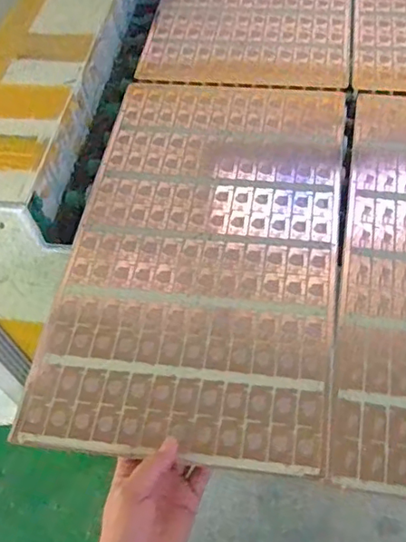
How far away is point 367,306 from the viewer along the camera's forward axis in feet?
1.93

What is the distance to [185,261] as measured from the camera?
0.64m

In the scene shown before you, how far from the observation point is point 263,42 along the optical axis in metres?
0.87

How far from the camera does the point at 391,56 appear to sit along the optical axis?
0.82 m

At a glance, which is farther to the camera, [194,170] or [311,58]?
[311,58]

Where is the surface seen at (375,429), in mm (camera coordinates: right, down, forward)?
(164, 151, 515)

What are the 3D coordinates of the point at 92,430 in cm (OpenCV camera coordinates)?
(-10.5, 15.3, 53.3)

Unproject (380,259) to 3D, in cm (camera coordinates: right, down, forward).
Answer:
(20.0, -1.3, 61.8)

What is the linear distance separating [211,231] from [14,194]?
0.22m

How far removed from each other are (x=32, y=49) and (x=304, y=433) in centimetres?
62.0

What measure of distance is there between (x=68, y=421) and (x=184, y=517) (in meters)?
0.14

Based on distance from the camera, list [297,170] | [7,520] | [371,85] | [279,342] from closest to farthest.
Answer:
[279,342] → [297,170] → [371,85] → [7,520]

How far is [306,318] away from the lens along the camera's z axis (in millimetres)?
581

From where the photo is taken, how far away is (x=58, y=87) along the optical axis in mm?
736

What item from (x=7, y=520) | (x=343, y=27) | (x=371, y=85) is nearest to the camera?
(x=371, y=85)

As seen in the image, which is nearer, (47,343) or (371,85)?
(47,343)

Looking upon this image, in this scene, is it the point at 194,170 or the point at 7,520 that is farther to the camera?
the point at 7,520

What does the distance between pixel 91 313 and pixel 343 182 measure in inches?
13.43

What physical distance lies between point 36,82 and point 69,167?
4.55 inches

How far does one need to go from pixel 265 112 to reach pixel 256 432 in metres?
0.45

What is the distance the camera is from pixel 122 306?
61.0 cm

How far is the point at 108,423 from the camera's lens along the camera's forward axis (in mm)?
538

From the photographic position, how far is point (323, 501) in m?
0.93
